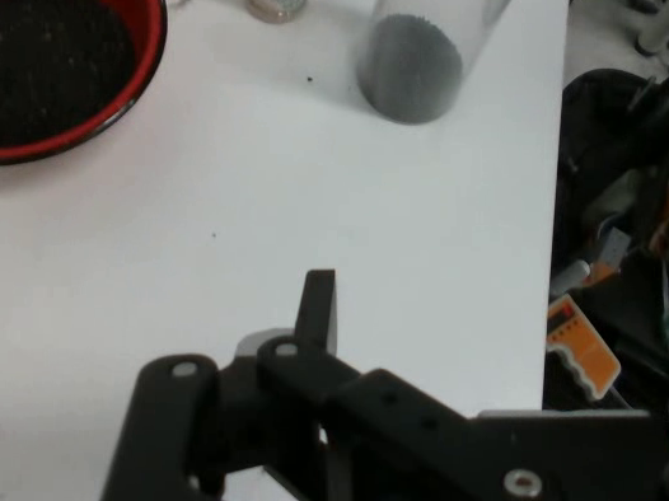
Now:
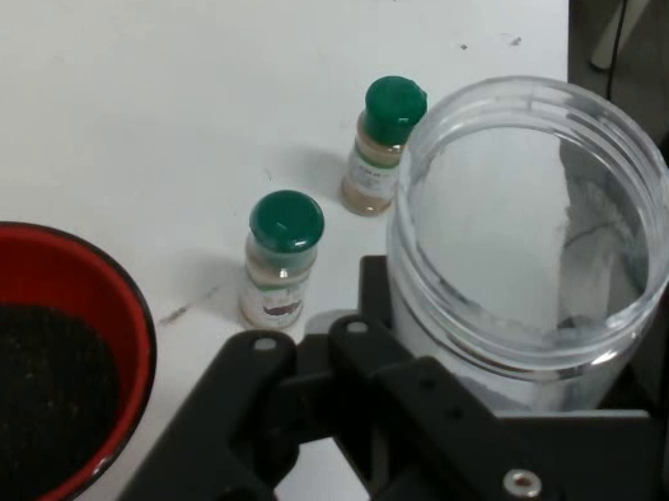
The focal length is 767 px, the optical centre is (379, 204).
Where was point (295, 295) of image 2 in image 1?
out of view
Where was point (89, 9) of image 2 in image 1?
out of view
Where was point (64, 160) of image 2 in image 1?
out of view
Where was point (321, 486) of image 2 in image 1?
[329, 153]
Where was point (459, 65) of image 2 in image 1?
out of view
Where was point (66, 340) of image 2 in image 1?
[80, 10]
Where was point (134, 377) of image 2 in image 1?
[146, 35]
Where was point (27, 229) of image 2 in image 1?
out of view
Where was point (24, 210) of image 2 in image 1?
out of view
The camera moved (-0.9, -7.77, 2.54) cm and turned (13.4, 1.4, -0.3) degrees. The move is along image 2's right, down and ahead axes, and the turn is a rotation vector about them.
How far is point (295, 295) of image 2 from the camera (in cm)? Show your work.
Same point in image 1: out of view, so can't triangulate
Depth ≈ 42.4 cm
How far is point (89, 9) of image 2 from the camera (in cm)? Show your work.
Same point in image 1: out of view, so can't triangulate
Depth ≈ 56.3 cm
